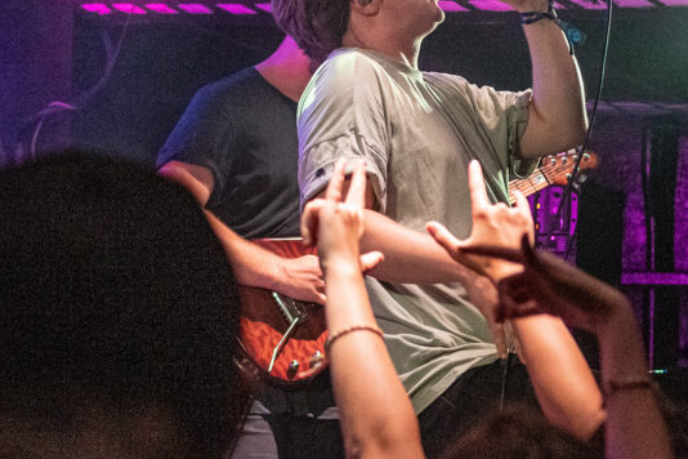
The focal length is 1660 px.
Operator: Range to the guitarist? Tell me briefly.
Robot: Approximately 3.05 meters.
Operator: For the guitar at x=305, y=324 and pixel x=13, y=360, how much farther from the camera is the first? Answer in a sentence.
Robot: The guitar at x=305, y=324 is farther by 1.54 meters.
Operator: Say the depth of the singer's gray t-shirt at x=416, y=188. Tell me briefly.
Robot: Close to 2.84 meters.
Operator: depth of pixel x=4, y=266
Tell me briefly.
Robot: 1.61 meters from the camera.
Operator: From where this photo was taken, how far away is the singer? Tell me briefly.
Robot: Approximately 2.85 meters.
